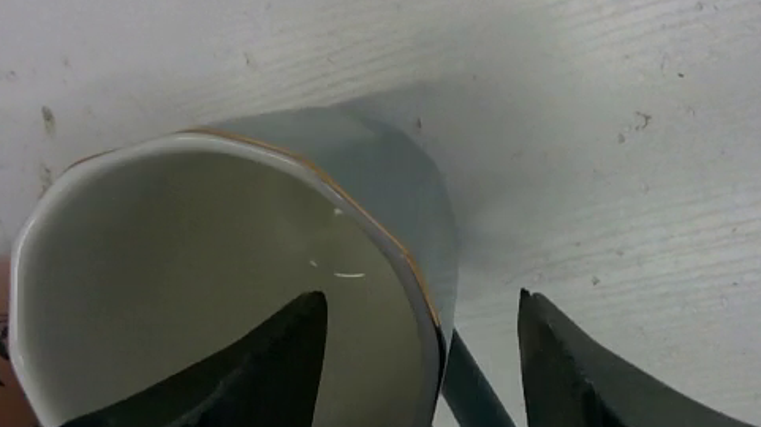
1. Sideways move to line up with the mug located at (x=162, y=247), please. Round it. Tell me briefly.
About 6 cm left.
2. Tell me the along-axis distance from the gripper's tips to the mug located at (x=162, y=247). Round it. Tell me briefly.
Still 1 cm.
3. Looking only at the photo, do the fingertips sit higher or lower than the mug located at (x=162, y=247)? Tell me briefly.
In the photo, the fingertips appear lower than the mug located at (x=162, y=247).
